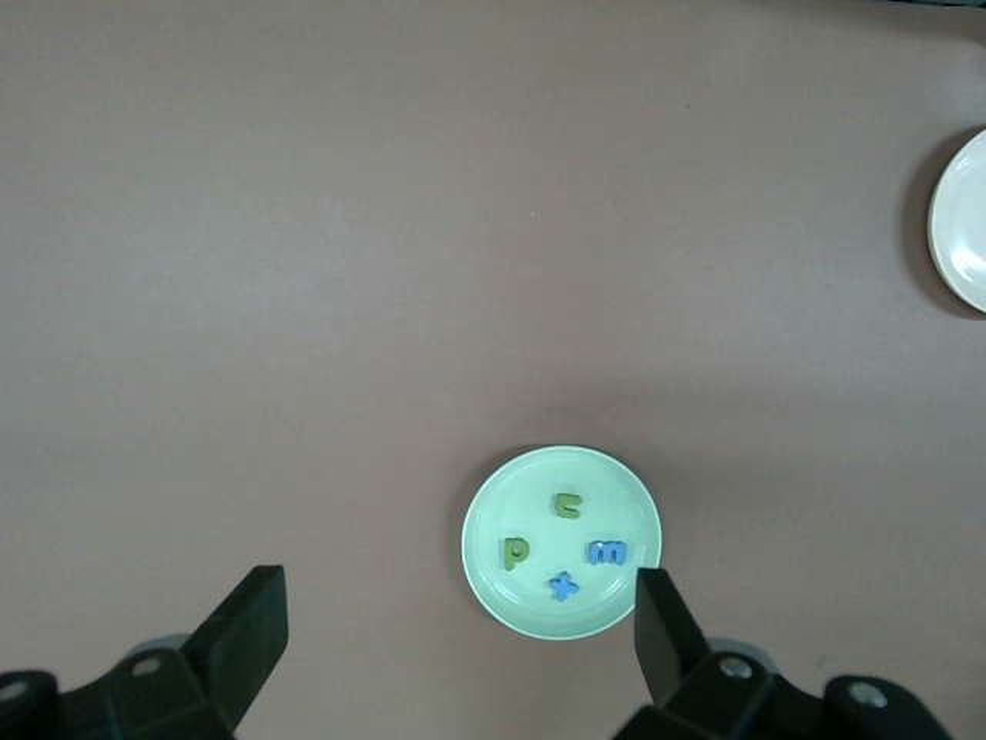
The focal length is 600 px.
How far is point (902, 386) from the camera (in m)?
0.62
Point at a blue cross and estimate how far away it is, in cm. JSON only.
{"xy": [563, 585], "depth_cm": 60.9}
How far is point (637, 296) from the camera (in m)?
0.60
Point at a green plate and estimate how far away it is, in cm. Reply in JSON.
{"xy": [563, 524], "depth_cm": 61.0}
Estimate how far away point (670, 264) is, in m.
0.60
